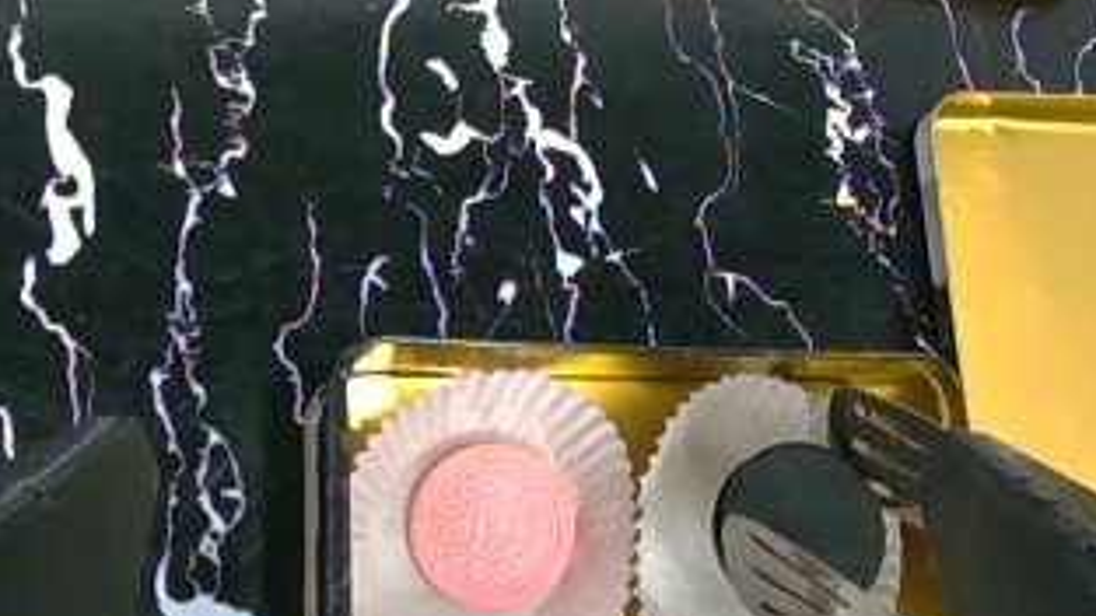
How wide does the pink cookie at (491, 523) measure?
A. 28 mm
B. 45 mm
B

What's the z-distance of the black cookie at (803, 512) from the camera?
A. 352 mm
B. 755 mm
A

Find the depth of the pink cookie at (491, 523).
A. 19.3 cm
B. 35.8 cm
B

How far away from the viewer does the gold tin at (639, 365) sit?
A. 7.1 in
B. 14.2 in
B

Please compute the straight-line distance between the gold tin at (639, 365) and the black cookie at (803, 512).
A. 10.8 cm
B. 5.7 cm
B

